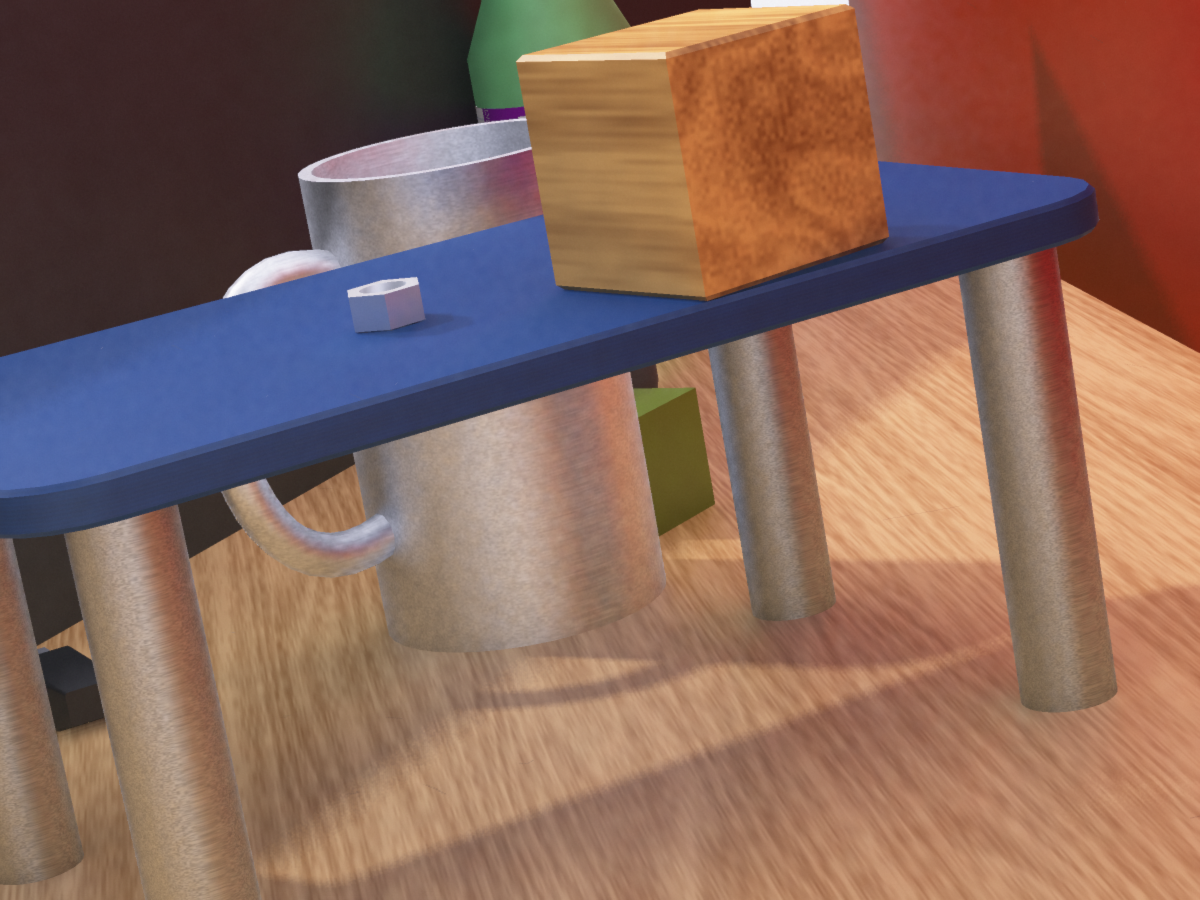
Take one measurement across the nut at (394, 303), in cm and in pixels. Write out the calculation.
Actual size ≈ 1.3 cm
Opposite edges: (351, 312), (421, 298)
Apparent size = sqrt((421 - 351)^2 + (312 - 298)^2) = 71 px
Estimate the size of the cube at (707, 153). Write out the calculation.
Actual size ≈ 6.1 cm
Opposite edges: (538, 184), (871, 125)
Apparent size = sqrt((871 - 538)^2 + (184 - 125)^2) = 338 px
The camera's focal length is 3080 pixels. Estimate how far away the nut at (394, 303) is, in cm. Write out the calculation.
Depth = focal length * actual size / apparent size = 3080 * 1.3 / 71 = 56.4 cm
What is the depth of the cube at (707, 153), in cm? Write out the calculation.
Depth = focal length * actual size / apparent size = 3080 * 6.1 / 338 = 55.6 cm
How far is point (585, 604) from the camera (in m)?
0.681
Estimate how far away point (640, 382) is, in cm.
82.4
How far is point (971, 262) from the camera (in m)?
0.550
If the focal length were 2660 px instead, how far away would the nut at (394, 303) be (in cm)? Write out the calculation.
Depth = focal length * actual size / apparent size = 2660 * 1.3 / 71 = 48.7 cm
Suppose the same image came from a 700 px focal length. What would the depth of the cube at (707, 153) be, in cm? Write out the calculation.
Depth = focal length * actual size / apparent size = 700 * 6.1 / 338 = 12.6 cm
